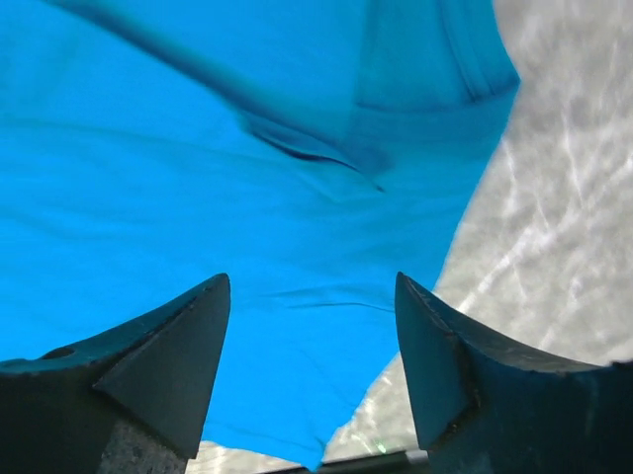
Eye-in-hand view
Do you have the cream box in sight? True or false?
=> false
Point to the cloth, then give the depth in centimetres.
=> <198, 197>, 21.2 cm
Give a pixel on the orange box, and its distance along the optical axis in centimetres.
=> no orange box visible
